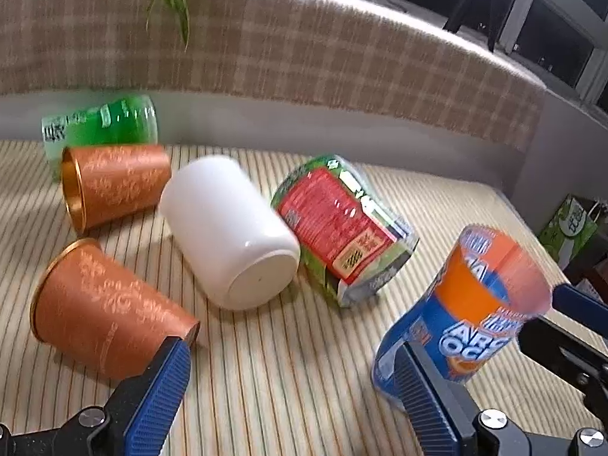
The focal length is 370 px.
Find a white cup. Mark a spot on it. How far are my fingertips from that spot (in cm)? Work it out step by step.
Where the fingertips would meet: pixel (288, 347), depth ≈ 13.1 cm
White cup: pixel (243, 254), depth ≈ 21.8 cm
Forward = object depth − fingertip depth = 21.8 − 13.1 = 8.7 cm
Right of the fingertips ≈ -2.7 cm
Down from the fingertips ≈ -3.3 cm
Straight-line distance = √(forward² + right² + down²) = √(8.7² + (-2.7)² + (-3.3)²) = 9.7 cm
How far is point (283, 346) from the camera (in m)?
0.252
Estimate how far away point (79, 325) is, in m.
0.168
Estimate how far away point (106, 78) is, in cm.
33.2
